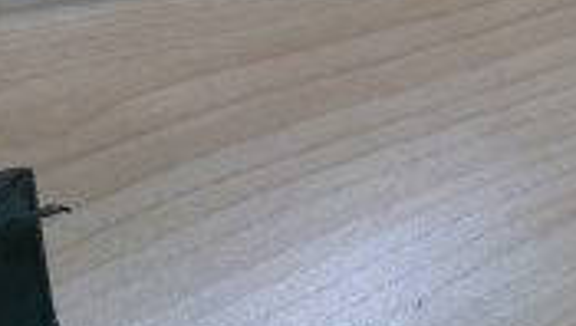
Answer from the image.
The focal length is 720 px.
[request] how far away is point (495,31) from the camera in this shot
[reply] 8.6 inches
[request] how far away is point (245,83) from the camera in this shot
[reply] 7.3 inches
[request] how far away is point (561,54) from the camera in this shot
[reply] 8.6 inches
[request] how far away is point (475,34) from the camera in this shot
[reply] 8.5 inches
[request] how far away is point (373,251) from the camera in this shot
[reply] 6.3 inches
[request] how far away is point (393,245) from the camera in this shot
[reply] 6.4 inches
